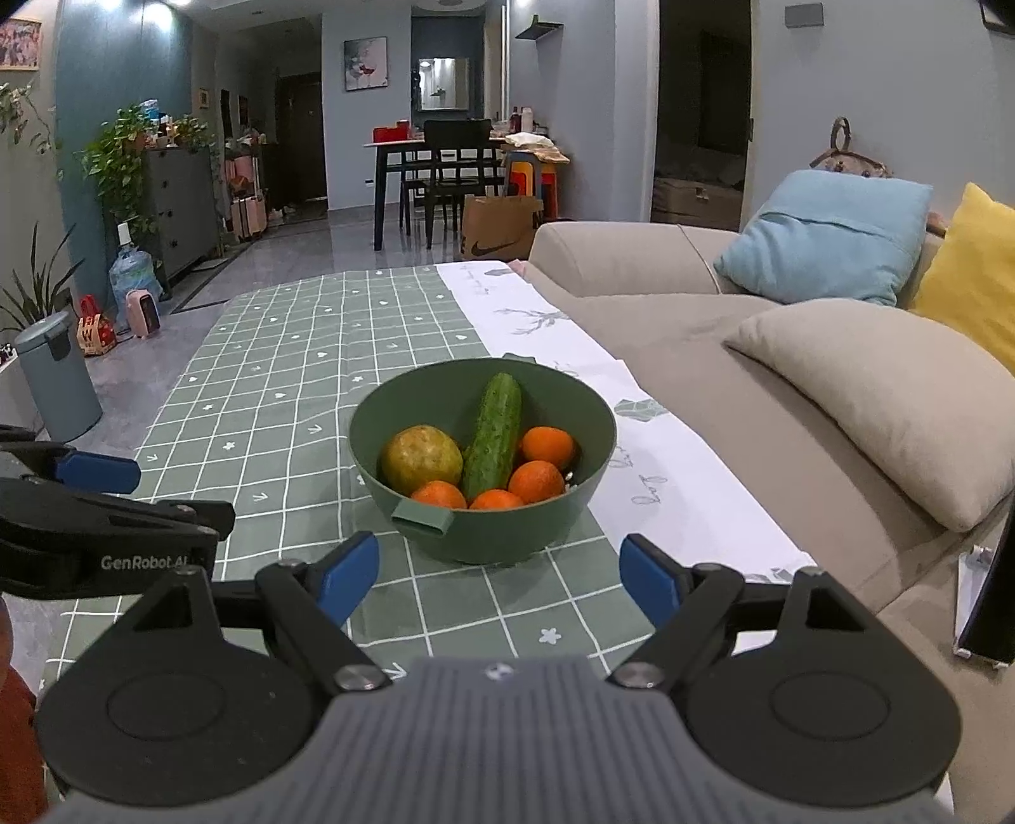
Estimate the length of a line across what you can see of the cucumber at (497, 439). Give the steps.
True span ≈ 3.8 cm
Opposite edges: (472, 433), (518, 445)
Span in pixels = sqrt((518 - 472)^2 + (445 - 433)^2) = 48 px
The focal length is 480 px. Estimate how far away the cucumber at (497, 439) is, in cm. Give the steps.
Depth = focal length * true span / span in pixels = 480 * 3.8 / 48 = 38.0 cm
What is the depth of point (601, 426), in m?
0.355
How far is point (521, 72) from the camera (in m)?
2.997
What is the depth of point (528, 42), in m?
2.743
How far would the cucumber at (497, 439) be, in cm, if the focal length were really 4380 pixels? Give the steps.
Depth = focal length * true span / span in pixels = 4380 * 3.8 / 48 = 346.8 cm
